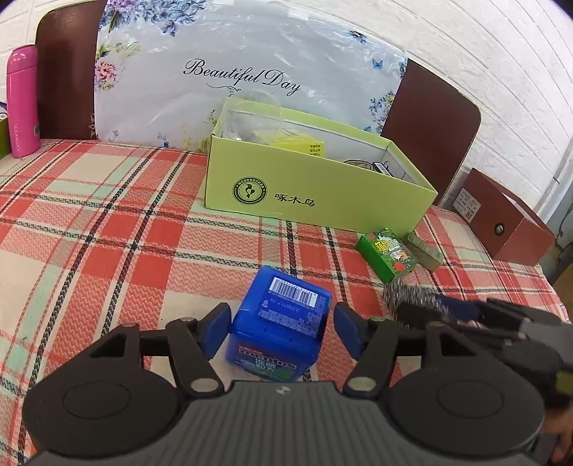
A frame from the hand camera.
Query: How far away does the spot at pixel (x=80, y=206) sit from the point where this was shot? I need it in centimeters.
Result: About 23.1 centimeters.
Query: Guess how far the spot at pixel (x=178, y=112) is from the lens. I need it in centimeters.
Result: It's about 35.2 centimeters away.
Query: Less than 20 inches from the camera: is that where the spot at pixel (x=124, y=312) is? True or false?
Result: true
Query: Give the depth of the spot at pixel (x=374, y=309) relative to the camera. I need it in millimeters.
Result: Maybe 247 millimeters.
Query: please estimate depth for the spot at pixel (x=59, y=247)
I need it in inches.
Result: The camera is 7.4 inches from the spot at pixel (x=59, y=247).
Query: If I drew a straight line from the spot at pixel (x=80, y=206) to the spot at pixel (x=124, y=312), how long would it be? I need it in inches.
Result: Just about 5.9 inches.
